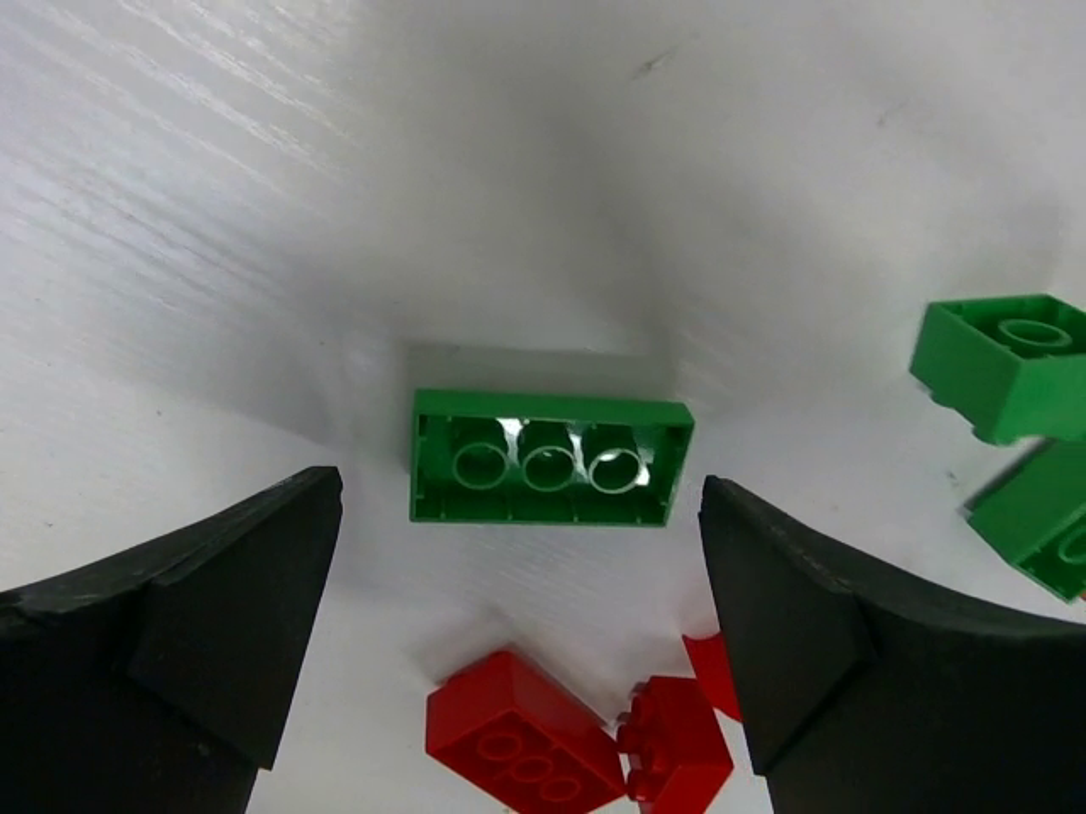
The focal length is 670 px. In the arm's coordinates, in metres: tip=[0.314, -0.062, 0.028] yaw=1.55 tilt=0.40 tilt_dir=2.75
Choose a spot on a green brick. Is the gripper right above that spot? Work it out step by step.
Green brick: pixel (496, 457)
Where the gripper would land: (513, 474)
Offset right in the image ≈ -0.003 m
Offset up in the image ≈ 0.002 m
Image right, in the arm's axes = (cos(yaw), sin(yaw)) = (cos(1.55), sin(1.55)) = (0.021, 1.000)
Image up, in the arm's axes = (-sin(yaw), cos(yaw)) = (-1.000, 0.021)
Move = offset right × image right + offset up × image up = -0.003 × (0.021, 1.000) + 0.002 × (-1.000, 0.021) = (-0.002, -0.003) m
Goal = tip + move = (0.314, -0.062) + (-0.002, -0.003) = (0.312, -0.065) m
Distance to move = √((-0.002)² + (-0.003)²) = 0.004 m
Lined up (within 0.02 m)? 0.004 < 0.02, so yes
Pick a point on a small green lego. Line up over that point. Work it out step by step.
Small green lego: pixel (1030, 516)
Where the gripper would land: (513, 474)
Offset right in the image ≈ 0.137 m
Offset up in the image ≈ -0.022 m
Image right, in the arm's axes = (cos(yaw), sin(yaw)) = (cos(1.55), sin(1.55)) = (0.021, 1.000)
Image up, in the arm's axes = (-sin(yaw), cos(yaw)) = (-1.000, 0.021)
Move = offset right × image right + offset up × image up = 0.137 × (0.021, 1.000) + (-0.022) × (-1.000, 0.021) = (0.025, 0.137) m
Goal = tip + move = (0.314, -0.062) + (0.025, 0.137) = (0.339, 0.075) m
Distance to move = √(0.025² + 0.137²) = 0.139 m
Already lined up (within 0.02 m)? 0.139 ≥ 0.02, so no
